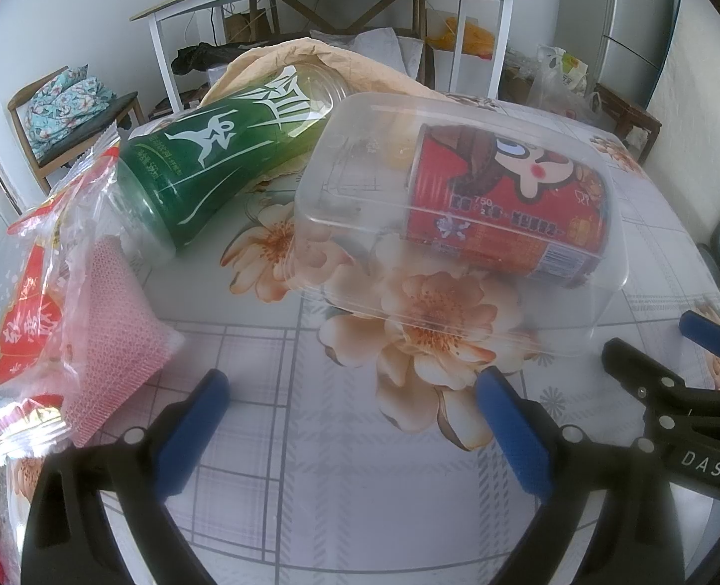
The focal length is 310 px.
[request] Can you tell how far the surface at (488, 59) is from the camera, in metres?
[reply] 1.322 m
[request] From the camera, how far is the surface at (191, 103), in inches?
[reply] 47.5 in
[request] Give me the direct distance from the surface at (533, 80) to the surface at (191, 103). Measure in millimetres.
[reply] 1846 mm
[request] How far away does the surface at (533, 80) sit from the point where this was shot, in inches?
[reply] 47.2 in
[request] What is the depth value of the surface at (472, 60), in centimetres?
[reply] 132.7 cm
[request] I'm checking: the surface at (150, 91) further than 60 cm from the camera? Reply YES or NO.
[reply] YES
